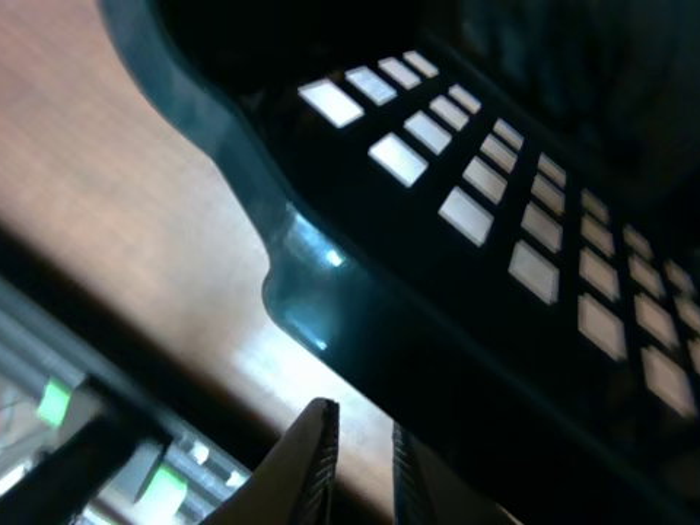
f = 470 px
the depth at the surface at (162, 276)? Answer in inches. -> About 7.4 in from the camera.
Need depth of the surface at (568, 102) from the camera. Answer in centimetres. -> It's 12.9 cm away.
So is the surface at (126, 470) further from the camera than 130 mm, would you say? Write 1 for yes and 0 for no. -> 1
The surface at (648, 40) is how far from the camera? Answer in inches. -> About 4.5 in from the camera.
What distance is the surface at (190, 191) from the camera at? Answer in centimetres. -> Its depth is about 16.8 cm.
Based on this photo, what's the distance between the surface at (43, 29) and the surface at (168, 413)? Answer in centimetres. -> Roughly 14.8 cm in a straight line.
